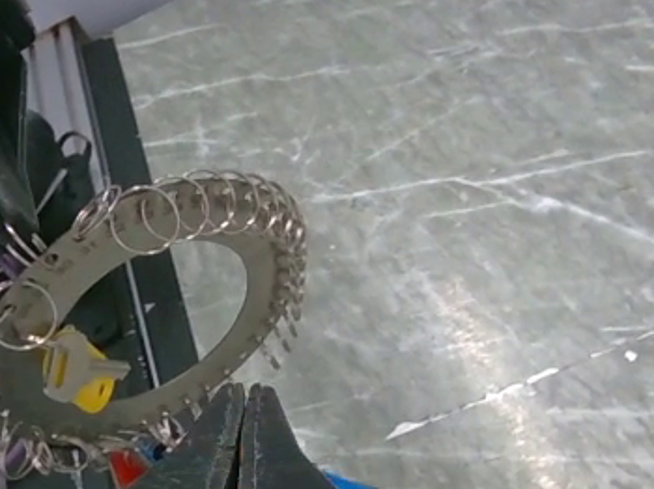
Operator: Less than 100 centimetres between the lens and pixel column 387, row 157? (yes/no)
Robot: yes
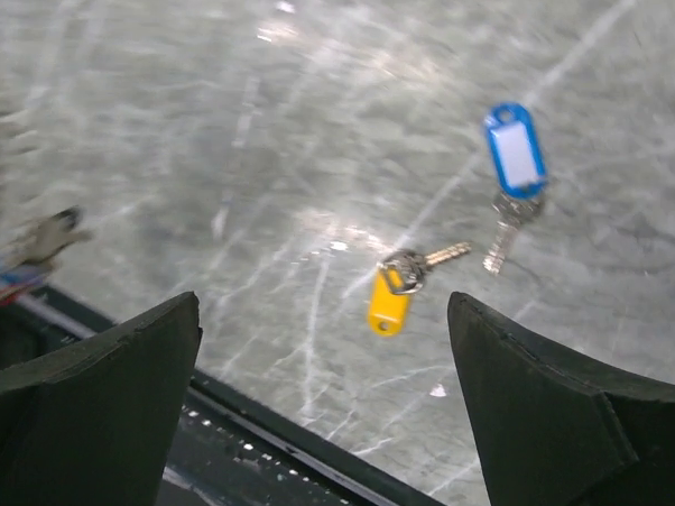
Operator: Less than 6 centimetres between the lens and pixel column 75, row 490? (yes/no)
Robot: no
